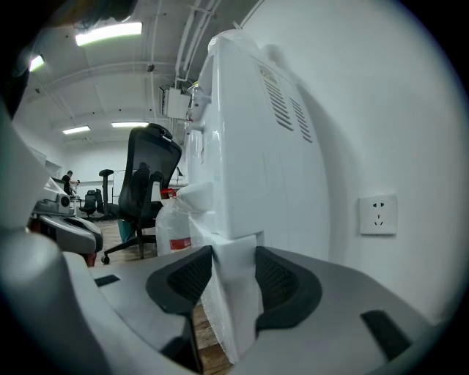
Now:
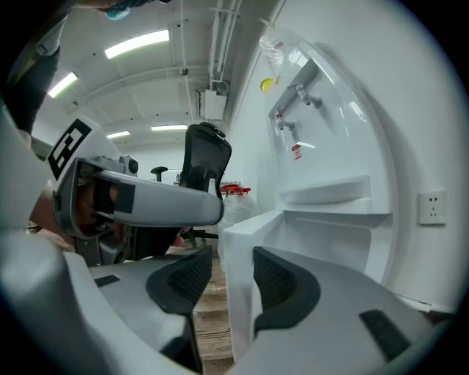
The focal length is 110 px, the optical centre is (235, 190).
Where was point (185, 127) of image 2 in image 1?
[146, 124]
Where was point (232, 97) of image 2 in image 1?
hidden
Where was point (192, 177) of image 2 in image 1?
[135, 181]
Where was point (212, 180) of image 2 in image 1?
[156, 183]
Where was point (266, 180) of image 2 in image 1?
hidden
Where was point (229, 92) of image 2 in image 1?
hidden
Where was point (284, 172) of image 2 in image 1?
[194, 177]
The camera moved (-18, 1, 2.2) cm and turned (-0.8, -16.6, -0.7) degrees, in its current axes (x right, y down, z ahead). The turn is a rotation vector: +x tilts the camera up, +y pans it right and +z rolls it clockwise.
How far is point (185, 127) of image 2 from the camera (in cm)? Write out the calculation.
Same point in image 1: (146, 124)
Lens distortion: too large to triangulate
Depth by eye ≈ 298.2 cm
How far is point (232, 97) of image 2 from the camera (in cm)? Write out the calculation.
Same point in image 1: hidden, so can't triangulate
Depth by eye ≈ 227.3 cm
